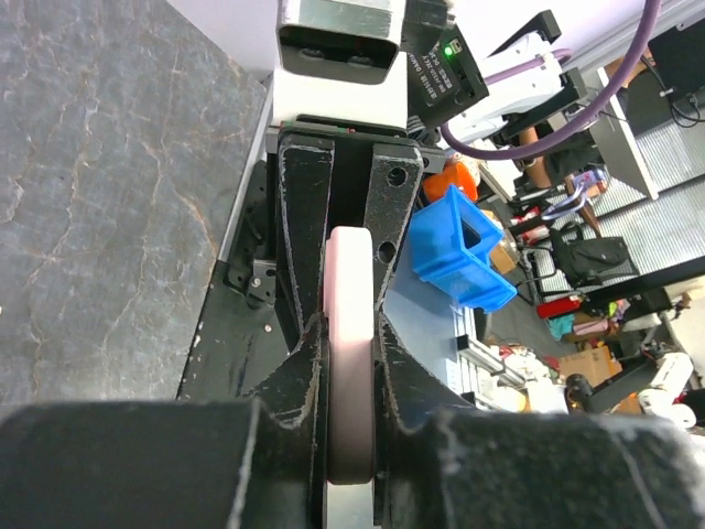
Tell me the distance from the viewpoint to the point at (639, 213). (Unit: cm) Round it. 374
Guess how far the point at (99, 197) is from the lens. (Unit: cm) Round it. 40
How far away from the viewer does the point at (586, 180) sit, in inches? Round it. 129
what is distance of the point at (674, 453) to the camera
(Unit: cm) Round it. 3
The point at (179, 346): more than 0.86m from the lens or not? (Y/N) N
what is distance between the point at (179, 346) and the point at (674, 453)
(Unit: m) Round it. 0.43
